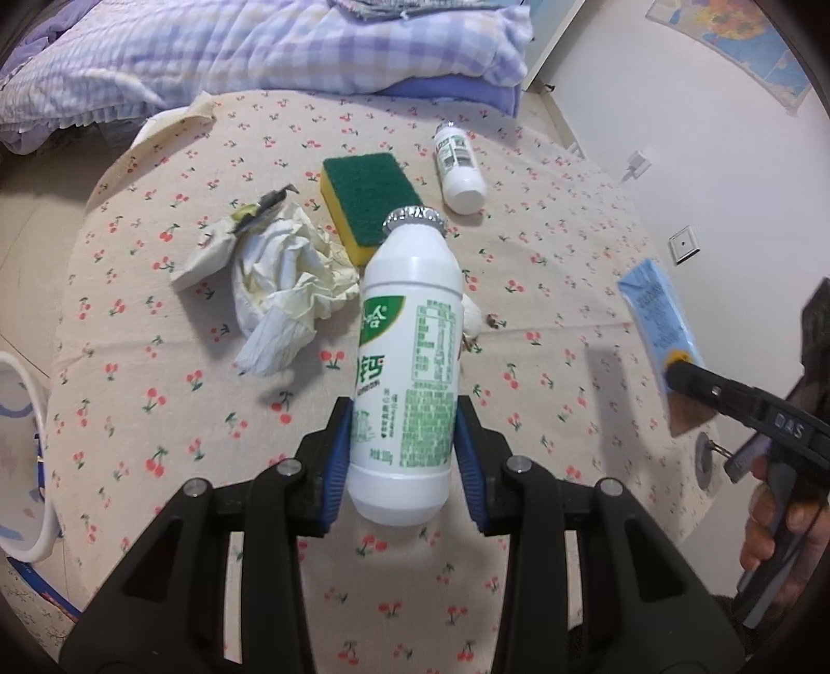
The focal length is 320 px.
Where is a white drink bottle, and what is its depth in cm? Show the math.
Location: (413, 314)
Opposite edges: (358, 361), (458, 370)
Size in the image = √((458 - 358)² + (370 - 361)²) = 100 px
True size ≈ 3.4 cm
Distance from the camera = focal length · true size / size in the image = 320 · 3.4 / 100 = 10.9 cm
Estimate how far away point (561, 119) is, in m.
1.315
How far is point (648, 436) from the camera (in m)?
0.241
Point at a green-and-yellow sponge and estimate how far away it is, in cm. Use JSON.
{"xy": [361, 188], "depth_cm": 20.7}
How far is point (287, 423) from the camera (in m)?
0.162
